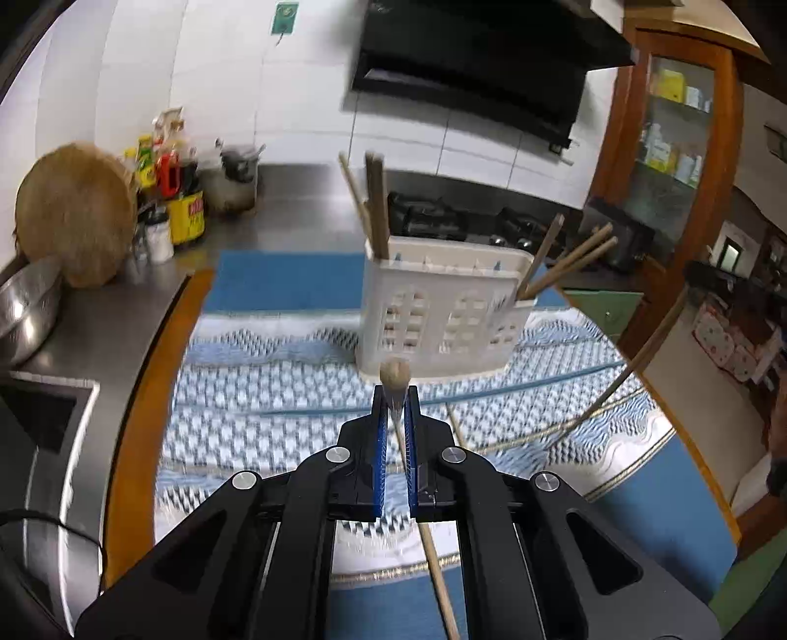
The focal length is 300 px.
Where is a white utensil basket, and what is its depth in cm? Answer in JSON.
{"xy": [438, 307], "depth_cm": 28.3}
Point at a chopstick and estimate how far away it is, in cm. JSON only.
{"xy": [553, 274], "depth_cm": 30.3}
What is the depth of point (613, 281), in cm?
89.1
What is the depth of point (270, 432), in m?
0.25
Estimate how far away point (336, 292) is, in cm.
46.2
